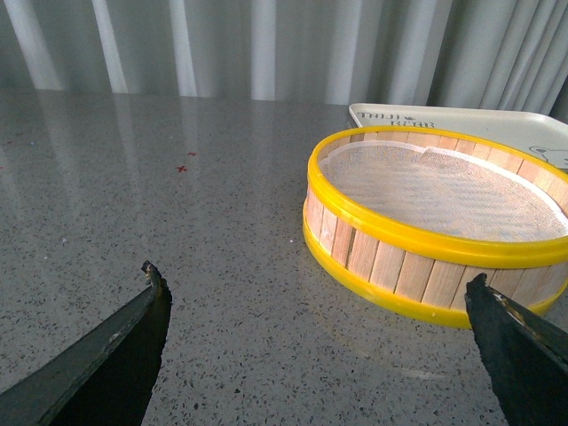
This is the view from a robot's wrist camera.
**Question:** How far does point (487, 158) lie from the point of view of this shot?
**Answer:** Roughly 36.3 cm.

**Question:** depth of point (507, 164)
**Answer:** Close to 34.9 cm.

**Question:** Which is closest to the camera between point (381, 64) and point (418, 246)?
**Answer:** Point (418, 246), I think.

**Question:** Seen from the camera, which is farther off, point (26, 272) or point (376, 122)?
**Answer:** Point (376, 122).

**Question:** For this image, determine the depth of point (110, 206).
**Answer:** I'd say 34.3 cm.

